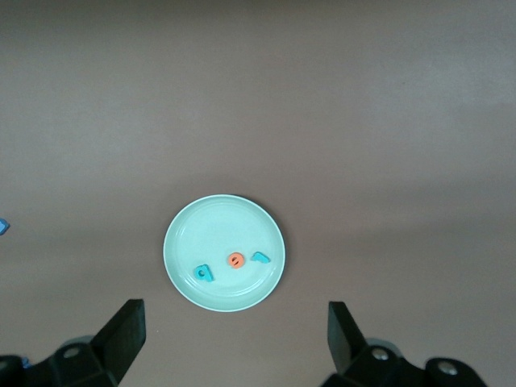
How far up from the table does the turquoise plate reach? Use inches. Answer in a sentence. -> It stands 0.7 inches high.
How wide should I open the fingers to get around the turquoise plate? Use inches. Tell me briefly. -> 7.7 inches, roughly.
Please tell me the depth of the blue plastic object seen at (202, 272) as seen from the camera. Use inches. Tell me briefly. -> Maybe 20.8 inches.
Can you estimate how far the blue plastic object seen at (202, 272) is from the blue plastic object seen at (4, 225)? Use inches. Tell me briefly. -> roughly 13.8 inches
